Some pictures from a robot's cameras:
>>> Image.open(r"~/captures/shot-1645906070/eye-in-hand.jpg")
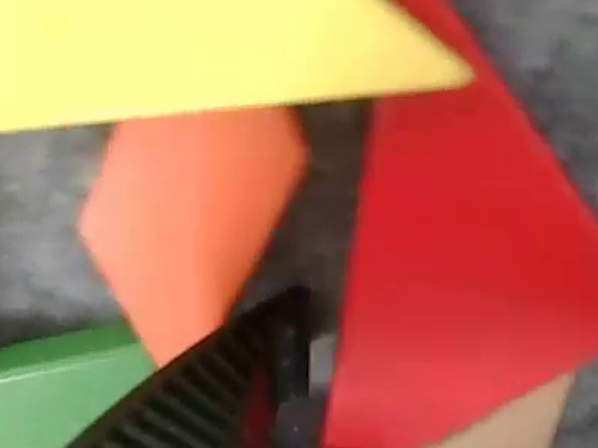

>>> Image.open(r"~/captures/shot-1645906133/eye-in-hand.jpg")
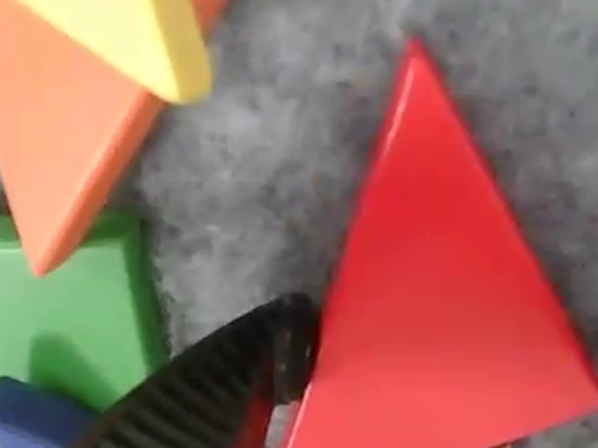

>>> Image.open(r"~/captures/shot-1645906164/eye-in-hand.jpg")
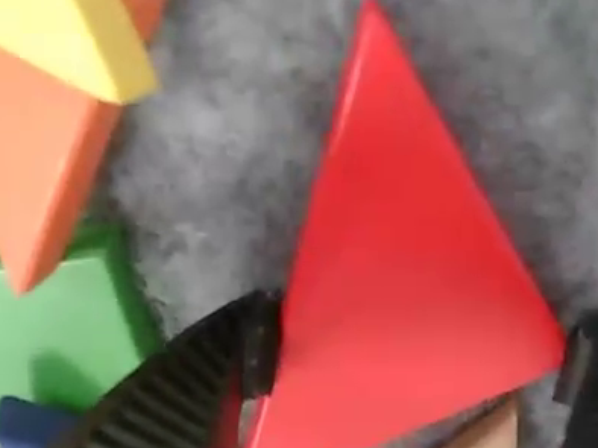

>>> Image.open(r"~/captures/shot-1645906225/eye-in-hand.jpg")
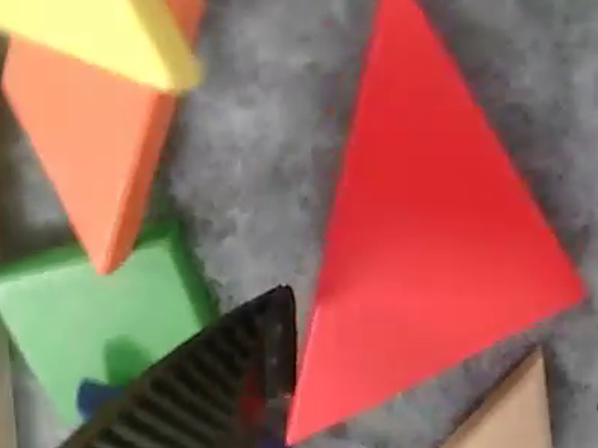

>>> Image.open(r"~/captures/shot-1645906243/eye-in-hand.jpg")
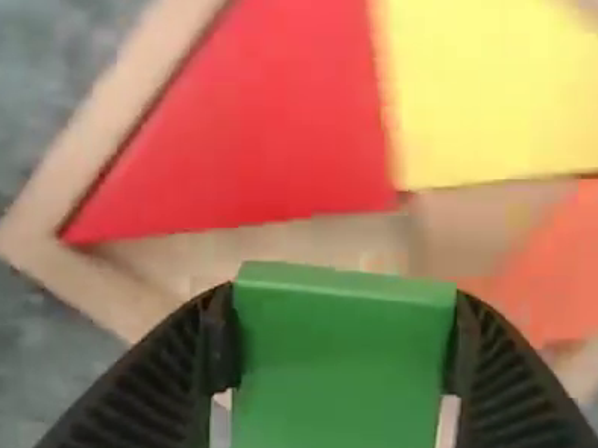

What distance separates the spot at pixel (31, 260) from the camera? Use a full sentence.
The range from the camera to the spot at pixel (31, 260) is 0.156 metres.

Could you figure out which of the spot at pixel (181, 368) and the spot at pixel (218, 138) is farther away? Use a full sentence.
Out of the spot at pixel (181, 368) and the spot at pixel (218, 138), the one further from the camera is the spot at pixel (218, 138).

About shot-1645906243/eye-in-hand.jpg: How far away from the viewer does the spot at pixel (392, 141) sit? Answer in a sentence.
The distance between the camera and the spot at pixel (392, 141) comes out to 0.143 metres.

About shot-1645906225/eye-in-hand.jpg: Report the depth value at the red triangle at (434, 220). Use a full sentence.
Looking through the camera, the red triangle at (434, 220) is about 0.115 metres away.

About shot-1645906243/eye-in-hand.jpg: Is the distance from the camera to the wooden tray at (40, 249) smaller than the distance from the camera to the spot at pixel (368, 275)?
no

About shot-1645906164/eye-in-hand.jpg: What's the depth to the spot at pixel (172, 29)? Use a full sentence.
The estimated depth of the spot at pixel (172, 29) from the camera is 0.094 metres.

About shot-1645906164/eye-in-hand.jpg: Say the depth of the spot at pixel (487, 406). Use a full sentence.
Measured from the camera, the spot at pixel (487, 406) is 0.126 metres away.

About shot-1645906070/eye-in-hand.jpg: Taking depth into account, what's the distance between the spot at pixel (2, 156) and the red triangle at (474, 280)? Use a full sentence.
The spot at pixel (2, 156) and the red triangle at (474, 280) sit about 0.075 metres from each other.

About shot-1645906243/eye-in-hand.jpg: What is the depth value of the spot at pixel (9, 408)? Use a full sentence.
Judging by eye, the spot at pixel (9, 408) is 0.169 metres from the camera.

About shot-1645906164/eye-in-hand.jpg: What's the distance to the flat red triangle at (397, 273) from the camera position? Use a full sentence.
The estimated depth of the flat red triangle at (397, 273) from the camera is 0.103 metres.

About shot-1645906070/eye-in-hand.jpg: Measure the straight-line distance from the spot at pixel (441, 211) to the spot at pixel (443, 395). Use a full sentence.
As the crow flies, the spot at pixel (441, 211) to the spot at pixel (443, 395) is 0.033 metres.

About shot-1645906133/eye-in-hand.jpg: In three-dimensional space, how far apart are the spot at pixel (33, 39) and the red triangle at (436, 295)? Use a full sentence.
A straight line from the spot at pixel (33, 39) to the red triangle at (436, 295) would be 0.066 metres long.

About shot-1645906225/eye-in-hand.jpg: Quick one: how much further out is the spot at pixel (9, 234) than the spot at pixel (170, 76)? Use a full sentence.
How much farther the spot at pixel (9, 234) is than the spot at pixel (170, 76) from the camera: 0.044 metres.

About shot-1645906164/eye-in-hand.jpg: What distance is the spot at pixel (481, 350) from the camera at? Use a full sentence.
In camera coordinates, the spot at pixel (481, 350) has a depth of 0.111 metres.

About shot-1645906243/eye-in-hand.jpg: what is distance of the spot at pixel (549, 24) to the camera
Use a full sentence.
The z-distance from the camera to the spot at pixel (549, 24) is 0.137 metres.

